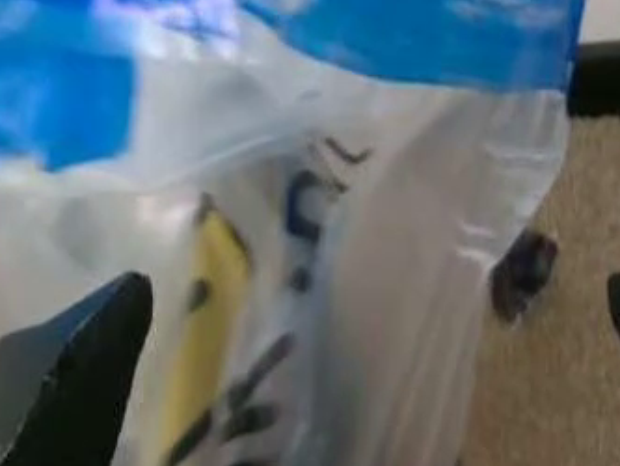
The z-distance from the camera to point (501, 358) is 40.5 cm.
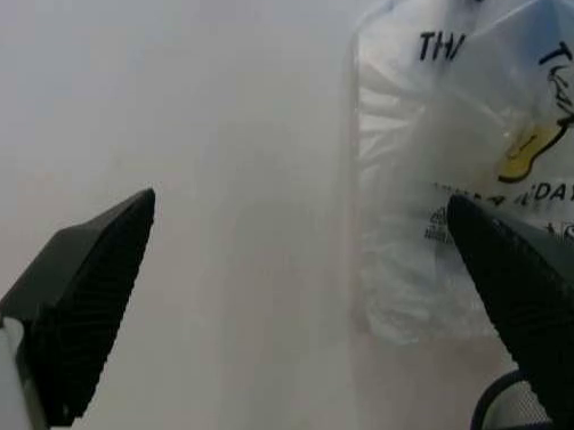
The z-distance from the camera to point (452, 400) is 57.8 cm.
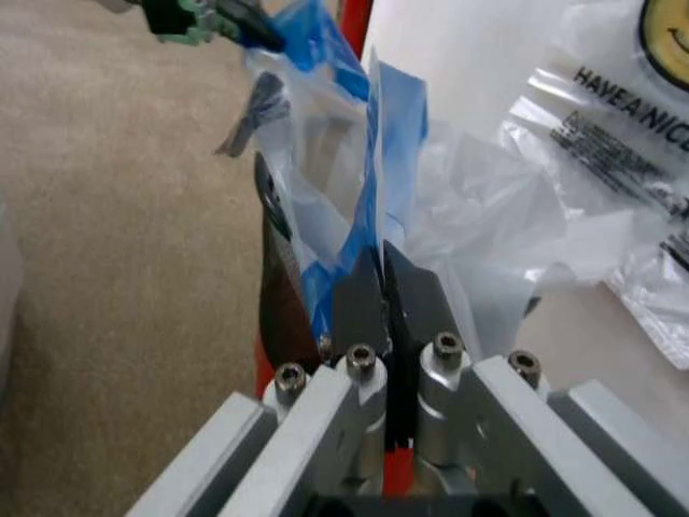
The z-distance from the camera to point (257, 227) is 67.9 cm.
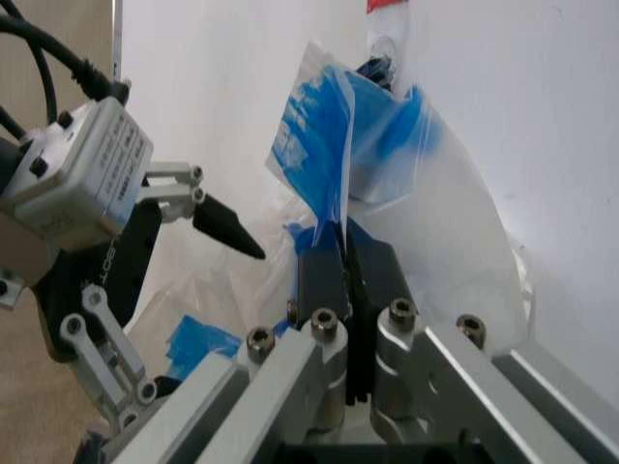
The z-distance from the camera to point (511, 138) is 24.2 cm.
